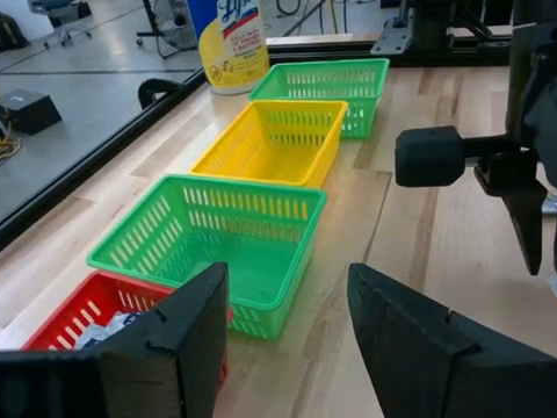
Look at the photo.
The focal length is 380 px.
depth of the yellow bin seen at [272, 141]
It's 0.447 metres away.
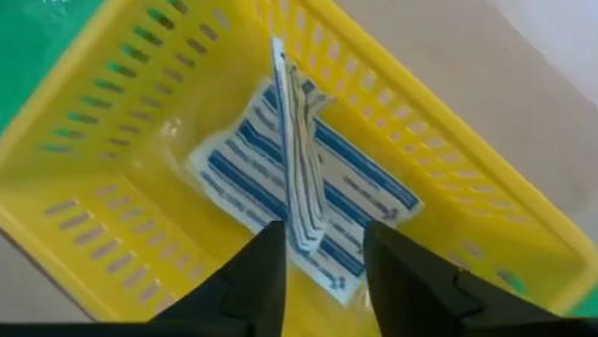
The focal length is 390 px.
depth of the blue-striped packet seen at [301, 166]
It's 0.150 metres away.
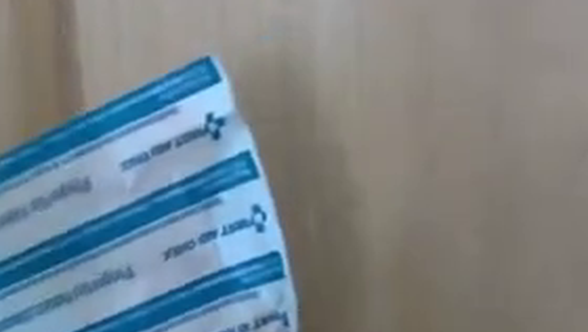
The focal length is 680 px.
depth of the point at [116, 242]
It's 0.108 metres away.
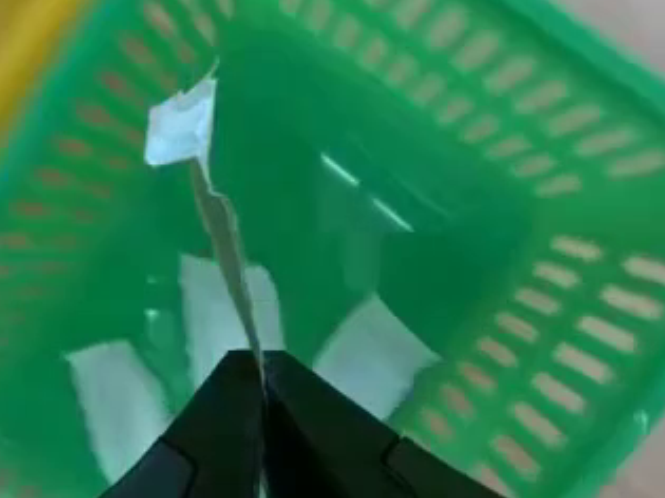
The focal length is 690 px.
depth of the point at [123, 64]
It's 0.118 metres away.
